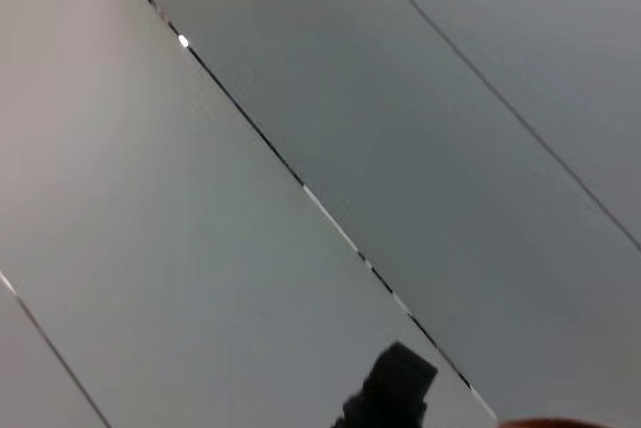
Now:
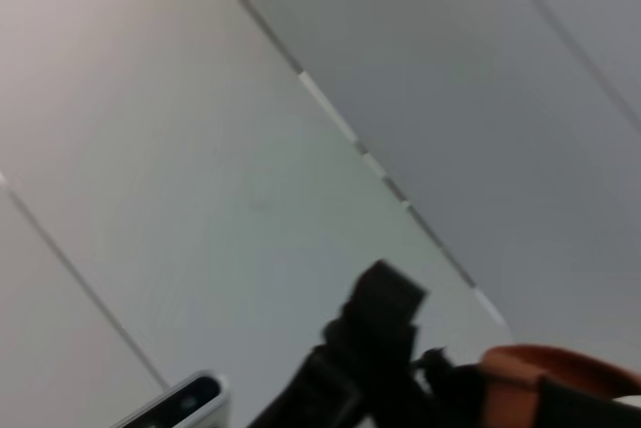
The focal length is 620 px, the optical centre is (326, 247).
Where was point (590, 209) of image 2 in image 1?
[586, 311]
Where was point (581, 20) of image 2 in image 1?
[564, 135]
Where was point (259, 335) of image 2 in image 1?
out of view
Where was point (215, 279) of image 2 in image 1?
[218, 385]
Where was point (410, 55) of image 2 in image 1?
[407, 168]
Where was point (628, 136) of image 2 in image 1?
[616, 240]
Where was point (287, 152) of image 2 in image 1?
[290, 260]
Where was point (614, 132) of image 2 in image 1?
[603, 236]
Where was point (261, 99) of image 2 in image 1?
[266, 210]
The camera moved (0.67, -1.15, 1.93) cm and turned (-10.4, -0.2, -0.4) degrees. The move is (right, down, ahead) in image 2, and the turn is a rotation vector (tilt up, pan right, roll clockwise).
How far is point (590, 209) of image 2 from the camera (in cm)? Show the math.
In image 1: (586, 311)
Lens distortion: small
Corrected for the turn = (586, 311) rotated by (10.4, 0.2, 0.4) degrees = (588, 200)
Parallax in y = 200 - 209 = -9 px, too small to triangulate
Estimated depth ≈ 61.4 cm
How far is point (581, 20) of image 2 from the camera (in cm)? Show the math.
In image 1: (564, 135)
Lens distortion: small
Corrected for the turn = (564, 135) rotated by (10.4, 0.2, 0.4) degrees = (580, 15)
Parallax in y = 15 - 20 = -5 px, too small to triangulate
Estimated depth ≈ 49.9 cm
